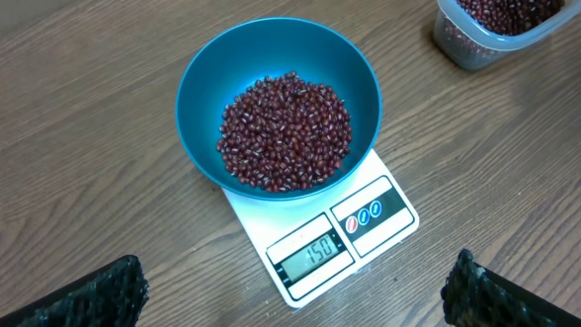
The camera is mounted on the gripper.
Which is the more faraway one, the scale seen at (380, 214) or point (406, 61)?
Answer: point (406, 61)
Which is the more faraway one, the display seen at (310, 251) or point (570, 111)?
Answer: point (570, 111)
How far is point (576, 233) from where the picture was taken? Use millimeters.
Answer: 320mm
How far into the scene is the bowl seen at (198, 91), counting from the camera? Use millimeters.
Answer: 291mm
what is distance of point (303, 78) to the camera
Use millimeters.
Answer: 334mm
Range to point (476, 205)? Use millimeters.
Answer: 333mm
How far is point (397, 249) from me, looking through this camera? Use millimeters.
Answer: 321mm
